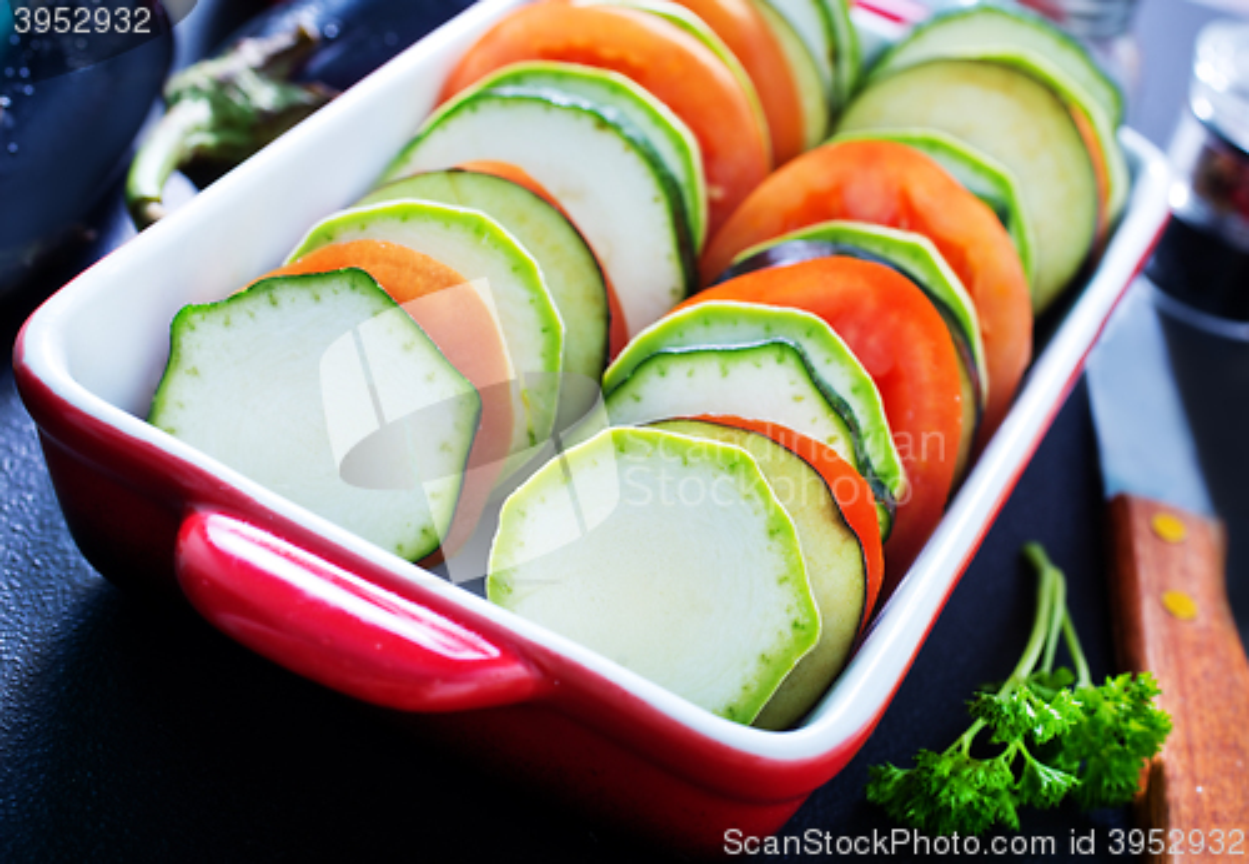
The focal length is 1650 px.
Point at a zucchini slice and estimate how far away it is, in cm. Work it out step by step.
Pixel: (325, 403)
Edge pixels: (173, 320), (460, 480)
Apparent size = √((460 - 173)² + (480 - 320)²) = 329 px
Physical size ≈ 5.7 cm
Depth = focal length × physical size / apparent size = 1650 × 5.7 / 329 = 28.6 cm
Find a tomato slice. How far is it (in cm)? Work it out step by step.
Pixel: (890, 365)
Edge pixels: (820, 258), (947, 498)
Apparent size = √((947 - 820)² + (498 - 258)²) = 272 px
Physical size ≈ 5.1 cm
Depth = focal length × physical size / apparent size = 1650 × 5.1 / 272 = 30.9 cm
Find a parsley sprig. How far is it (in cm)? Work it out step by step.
Pixel: (1032, 735)
Edge pixels: (905, 822), (1147, 672)
Apparent size = √((1147 - 905)² + (822 - 672)²) = 285 px
Physical size ≈ 5.3 cm
Depth = focal length × physical size / apparent size = 1650 × 5.3 / 285 = 30.7 cm
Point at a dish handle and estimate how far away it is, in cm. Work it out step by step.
Pixel: (340, 623)
Edge pixels: (176, 553), (530, 697)
Apparent size = √((530 - 176)² + (697 - 553)²) = 382 px
Physical size ≈ 5.7 cm
Depth = focal length × physical size / apparent size = 1650 × 5.7 / 382 = 24.6 cm
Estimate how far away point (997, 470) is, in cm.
30.2
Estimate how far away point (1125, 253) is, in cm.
36.3
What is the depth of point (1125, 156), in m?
0.39
